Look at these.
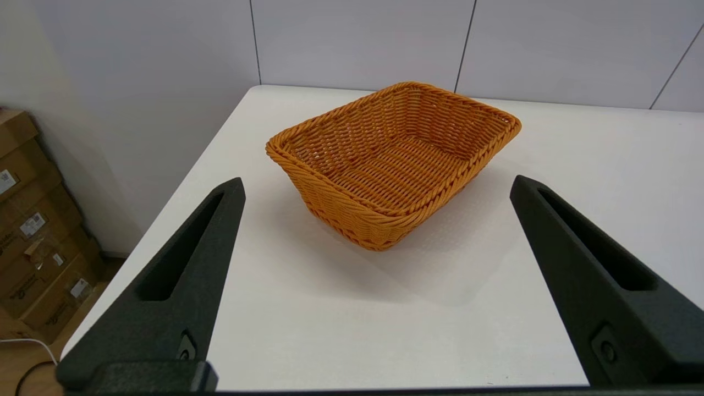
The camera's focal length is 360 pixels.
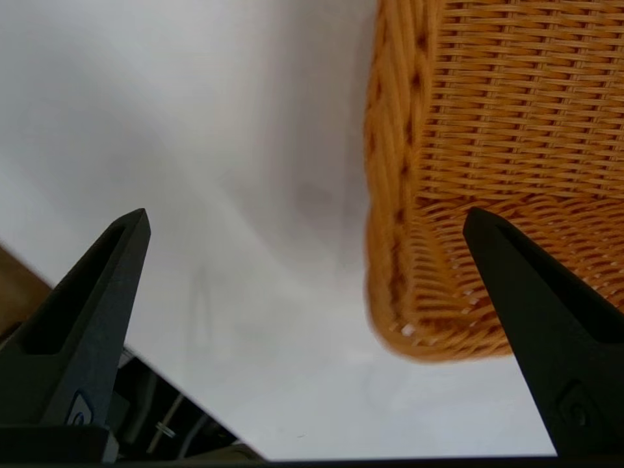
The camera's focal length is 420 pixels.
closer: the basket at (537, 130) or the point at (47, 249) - The point at (47, 249)
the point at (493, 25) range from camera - 8 inches
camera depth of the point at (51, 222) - 7 inches
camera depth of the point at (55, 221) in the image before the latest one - 41 inches
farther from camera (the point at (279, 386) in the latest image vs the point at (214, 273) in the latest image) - The point at (279, 386) in the latest image
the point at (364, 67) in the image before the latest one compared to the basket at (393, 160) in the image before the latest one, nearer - The basket at (393, 160) in the image before the latest one
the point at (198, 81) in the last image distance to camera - 7 inches
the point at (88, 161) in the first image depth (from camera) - 38 inches
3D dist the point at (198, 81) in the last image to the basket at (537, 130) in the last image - 7 inches
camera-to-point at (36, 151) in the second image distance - 7 inches
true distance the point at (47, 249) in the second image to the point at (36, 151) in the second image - 2 inches
